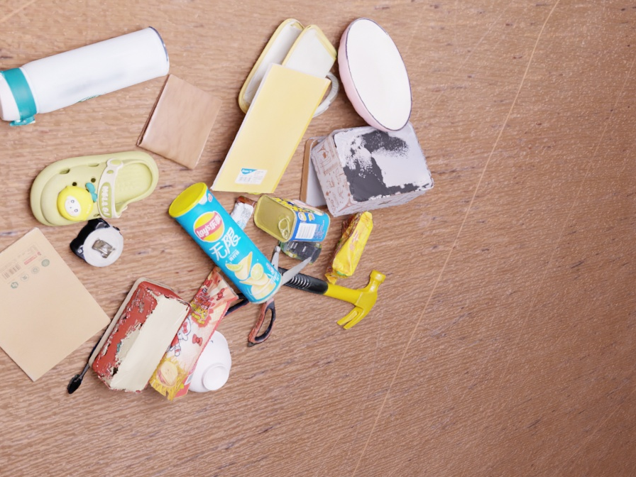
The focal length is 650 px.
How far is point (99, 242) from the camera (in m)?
0.94
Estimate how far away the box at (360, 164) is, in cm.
113.8
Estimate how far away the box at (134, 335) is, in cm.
101.9
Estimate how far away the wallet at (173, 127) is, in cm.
96.4
